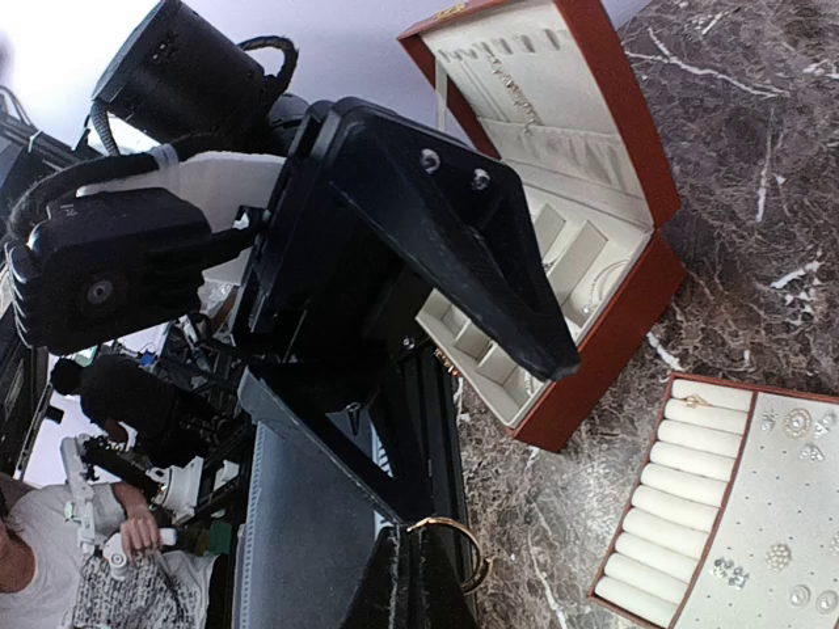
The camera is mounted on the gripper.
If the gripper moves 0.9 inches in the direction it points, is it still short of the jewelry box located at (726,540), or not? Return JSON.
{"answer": true}
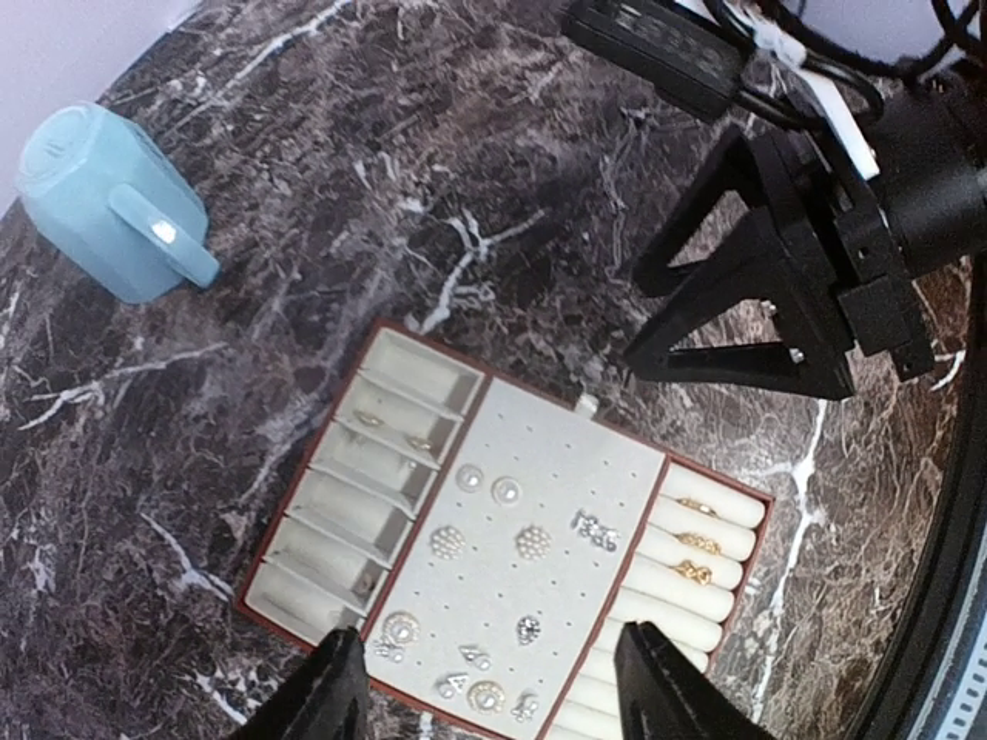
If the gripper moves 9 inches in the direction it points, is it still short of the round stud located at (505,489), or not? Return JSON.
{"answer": false}
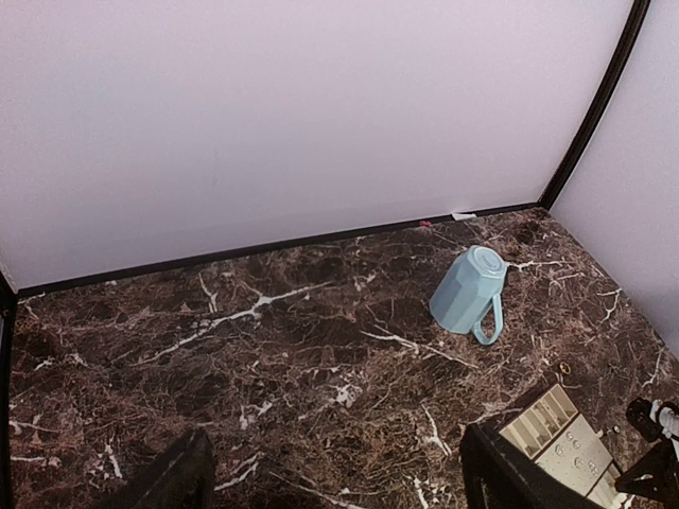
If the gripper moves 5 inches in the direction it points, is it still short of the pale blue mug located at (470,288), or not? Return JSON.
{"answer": true}
